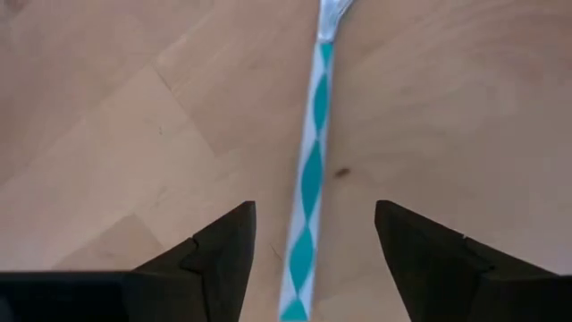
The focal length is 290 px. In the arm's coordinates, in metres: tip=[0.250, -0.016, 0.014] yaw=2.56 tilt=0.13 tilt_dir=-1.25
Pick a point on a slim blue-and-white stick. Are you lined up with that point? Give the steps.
Slim blue-and-white stick: pixel (307, 179)
Spot straight below the gripper: (315, 185)
Gap right in the image ≈ -0.003 m
Gap up in the image ≈ 0.003 m
Image right, in the arm's axes = (cos(yaw), sin(yaw)) = (cos(2.56), sin(2.56)) = (-0.836, 0.549)
Image up, in the arm's axes = (-sin(yaw), cos(yaw)) = (-0.549, -0.836)
Move = gap right × image right + gap up × image up = -0.003 × (-0.836, 0.549) + 0.003 × (-0.549, -0.836) = (0.001, -0.004) m
Goal = tip + move = (0.250, -0.016) + (0.001, -0.004) = (0.251, -0.020) m
Distance to move = √(0.001² + (-0.004)²) = 0.004 m
Lined up (within 0.02 m)? 0.004 < 0.02, so yes
